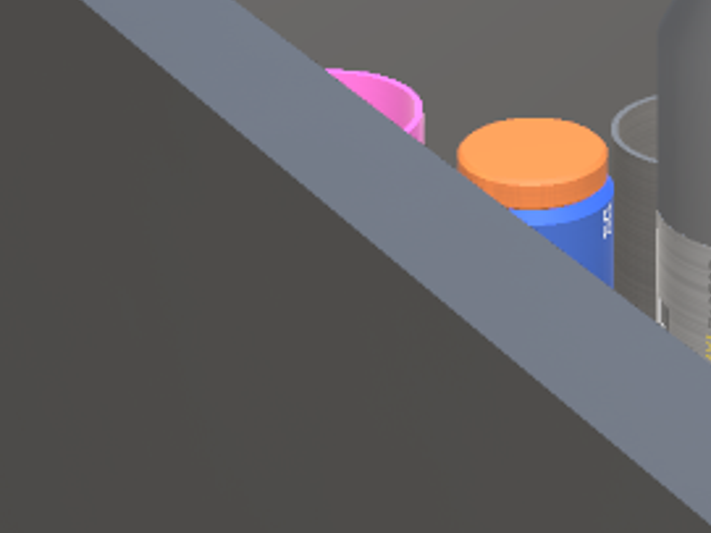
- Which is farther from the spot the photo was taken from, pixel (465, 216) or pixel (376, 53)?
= pixel (376, 53)
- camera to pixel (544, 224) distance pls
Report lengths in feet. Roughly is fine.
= 5
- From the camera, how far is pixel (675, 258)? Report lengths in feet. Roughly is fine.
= 4
